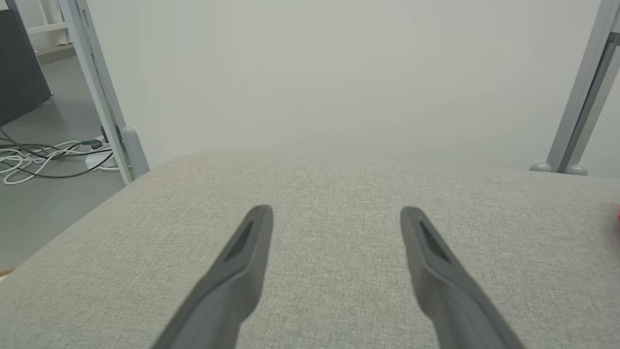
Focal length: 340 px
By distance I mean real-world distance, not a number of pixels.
Query: What's the distance between the point at (295, 67) and the point at (233, 126)? Answer in a sentence.
Result: The 3D distance between the point at (295, 67) and the point at (233, 126) comes to 21.6 cm.
Query: Let me know how far beyond the point at (510, 133) the point at (30, 88) sits along the viewing direction. Answer in a sentence.
Result: Relative to the point at (510, 133), the point at (30, 88) is further back by 123.0 cm.
Query: Which is at a greater distance from the camera, the point at (161, 278) or the point at (233, 126)? Answer in a sentence.
Result: Between the point at (161, 278) and the point at (233, 126), the more distant from the lens is the point at (233, 126).
Query: What's the camera depth reading for the point at (48, 57)? Answer in a sentence.
Result: The z-distance from the camera to the point at (48, 57) is 285.8 cm.
Query: What's the length of the vector from the point at (402, 74) to the point at (30, 88)? Answer in a sentence.
Result: A string stretched from the point at (402, 74) to the point at (30, 88) would measure 203.7 cm.
